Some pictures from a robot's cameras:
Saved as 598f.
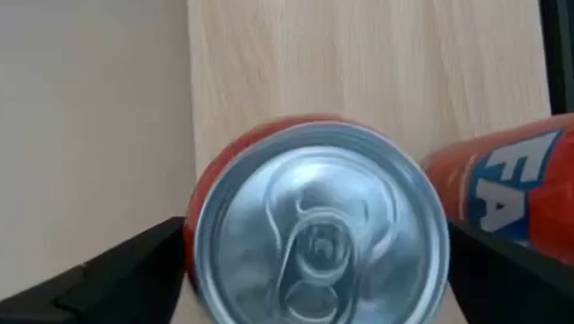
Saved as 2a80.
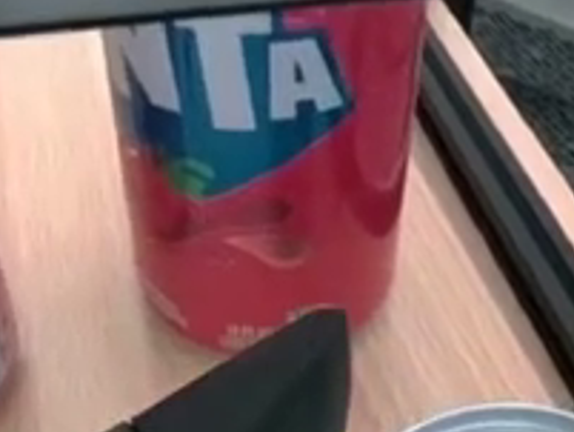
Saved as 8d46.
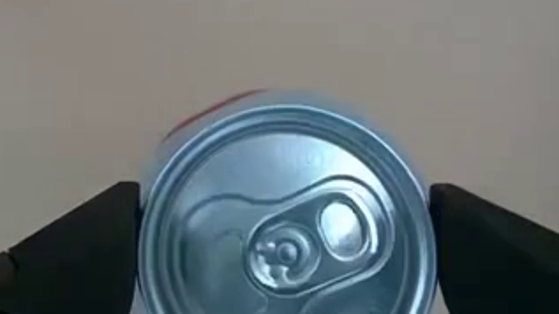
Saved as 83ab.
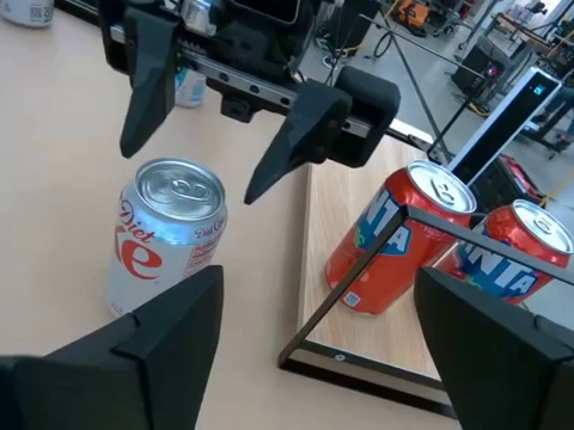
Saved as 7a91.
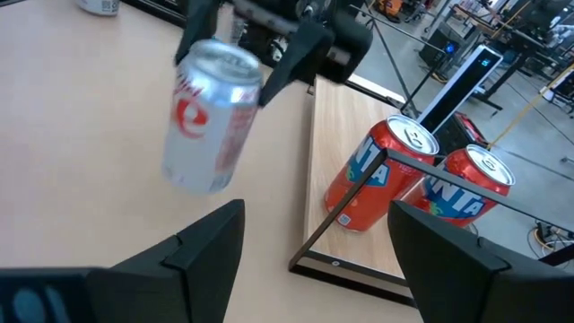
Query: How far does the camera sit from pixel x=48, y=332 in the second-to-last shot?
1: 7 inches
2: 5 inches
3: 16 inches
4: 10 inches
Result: 4
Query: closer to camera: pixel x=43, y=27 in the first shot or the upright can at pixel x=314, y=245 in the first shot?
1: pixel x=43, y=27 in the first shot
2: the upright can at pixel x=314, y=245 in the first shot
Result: 2
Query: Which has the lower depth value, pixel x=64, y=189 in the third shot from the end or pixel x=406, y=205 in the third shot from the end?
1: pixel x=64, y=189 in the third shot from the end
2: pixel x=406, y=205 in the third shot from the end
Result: 2
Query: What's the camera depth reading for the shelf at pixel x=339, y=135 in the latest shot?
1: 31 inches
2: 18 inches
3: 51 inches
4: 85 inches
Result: 2
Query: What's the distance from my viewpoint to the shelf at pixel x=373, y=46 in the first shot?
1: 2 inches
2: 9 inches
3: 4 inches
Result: 2
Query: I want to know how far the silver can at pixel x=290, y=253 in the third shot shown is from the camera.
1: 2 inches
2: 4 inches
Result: 2
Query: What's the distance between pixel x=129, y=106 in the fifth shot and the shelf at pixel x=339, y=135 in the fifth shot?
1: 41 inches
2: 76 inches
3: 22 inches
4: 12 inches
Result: 4
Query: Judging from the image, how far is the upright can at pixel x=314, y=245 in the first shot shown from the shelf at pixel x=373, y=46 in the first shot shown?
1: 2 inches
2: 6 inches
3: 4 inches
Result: 2
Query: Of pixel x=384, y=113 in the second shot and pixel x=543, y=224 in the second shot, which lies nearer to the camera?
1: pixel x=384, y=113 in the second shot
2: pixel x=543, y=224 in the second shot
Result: 1
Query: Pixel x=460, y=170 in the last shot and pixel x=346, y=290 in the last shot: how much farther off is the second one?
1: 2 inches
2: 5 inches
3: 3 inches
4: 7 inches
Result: 1
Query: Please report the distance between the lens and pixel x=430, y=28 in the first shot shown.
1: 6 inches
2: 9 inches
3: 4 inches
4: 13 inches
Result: 2
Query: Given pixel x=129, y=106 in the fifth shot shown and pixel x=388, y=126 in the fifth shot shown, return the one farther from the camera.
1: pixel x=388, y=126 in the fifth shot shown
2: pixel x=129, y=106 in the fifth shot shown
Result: 2
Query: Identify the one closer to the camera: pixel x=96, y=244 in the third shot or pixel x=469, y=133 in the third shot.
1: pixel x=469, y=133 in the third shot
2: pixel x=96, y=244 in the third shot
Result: 2
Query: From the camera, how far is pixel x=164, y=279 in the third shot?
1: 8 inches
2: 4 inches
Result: 2
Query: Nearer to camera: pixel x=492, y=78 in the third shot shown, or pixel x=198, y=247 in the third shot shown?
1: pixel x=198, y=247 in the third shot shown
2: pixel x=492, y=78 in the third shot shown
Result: 1
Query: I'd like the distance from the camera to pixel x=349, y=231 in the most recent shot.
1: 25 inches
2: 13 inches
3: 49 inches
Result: 2
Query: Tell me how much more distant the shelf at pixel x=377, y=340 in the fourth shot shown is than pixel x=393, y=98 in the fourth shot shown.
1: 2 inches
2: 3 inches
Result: 2
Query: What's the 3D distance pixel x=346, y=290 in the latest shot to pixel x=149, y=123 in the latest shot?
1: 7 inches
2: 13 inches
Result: 2
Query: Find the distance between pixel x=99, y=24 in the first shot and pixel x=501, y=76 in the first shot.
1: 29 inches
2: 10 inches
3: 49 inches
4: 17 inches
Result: 2
